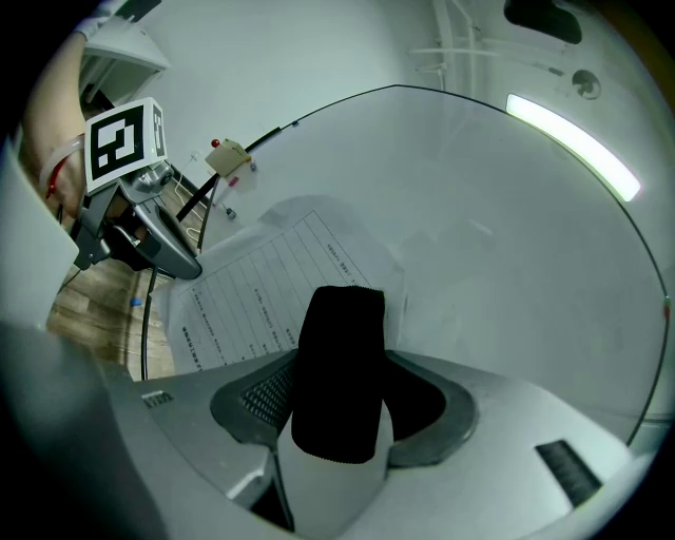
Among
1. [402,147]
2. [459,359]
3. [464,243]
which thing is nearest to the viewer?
[459,359]

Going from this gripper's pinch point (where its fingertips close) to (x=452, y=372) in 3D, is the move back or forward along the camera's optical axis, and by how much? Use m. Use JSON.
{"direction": "back", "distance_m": 0.050}

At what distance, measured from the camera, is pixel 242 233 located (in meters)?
0.192

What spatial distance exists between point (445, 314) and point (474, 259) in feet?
0.181

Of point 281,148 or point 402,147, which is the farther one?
point 281,148

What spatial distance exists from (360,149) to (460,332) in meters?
0.297

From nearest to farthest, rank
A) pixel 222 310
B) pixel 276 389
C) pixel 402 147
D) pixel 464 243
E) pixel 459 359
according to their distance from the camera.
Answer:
1. pixel 276 389
2. pixel 459 359
3. pixel 464 243
4. pixel 222 310
5. pixel 402 147

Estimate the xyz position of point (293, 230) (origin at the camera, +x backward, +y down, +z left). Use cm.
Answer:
(-18.2, -4.7, 5.5)

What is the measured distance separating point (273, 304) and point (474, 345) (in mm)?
174

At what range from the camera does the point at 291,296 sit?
14.7cm

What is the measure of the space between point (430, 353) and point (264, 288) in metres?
0.162

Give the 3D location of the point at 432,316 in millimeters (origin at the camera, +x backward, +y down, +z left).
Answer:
(-105, 35, -68)

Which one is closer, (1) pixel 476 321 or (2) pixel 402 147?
(1) pixel 476 321

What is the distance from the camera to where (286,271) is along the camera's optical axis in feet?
0.526

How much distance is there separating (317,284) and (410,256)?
86 mm

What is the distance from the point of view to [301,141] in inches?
13.96

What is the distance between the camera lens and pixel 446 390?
4.5 centimetres

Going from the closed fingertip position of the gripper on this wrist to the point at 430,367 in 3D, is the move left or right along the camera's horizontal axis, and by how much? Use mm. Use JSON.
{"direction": "right", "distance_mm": 53}

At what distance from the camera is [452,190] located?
146 mm

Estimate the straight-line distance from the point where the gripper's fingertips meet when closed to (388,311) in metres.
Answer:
0.050

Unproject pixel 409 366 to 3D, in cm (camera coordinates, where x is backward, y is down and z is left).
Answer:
(-7.3, 5.1, -3.7)

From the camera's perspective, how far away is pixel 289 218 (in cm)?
19.4

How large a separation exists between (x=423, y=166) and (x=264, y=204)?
0.258m

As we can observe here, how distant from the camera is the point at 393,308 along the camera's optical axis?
0.117 m

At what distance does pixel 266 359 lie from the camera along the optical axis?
0.272 ft

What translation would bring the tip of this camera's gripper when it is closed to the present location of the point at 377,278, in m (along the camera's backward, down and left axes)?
(-0.025, -0.045, -0.038)

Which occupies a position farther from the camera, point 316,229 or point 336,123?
point 336,123
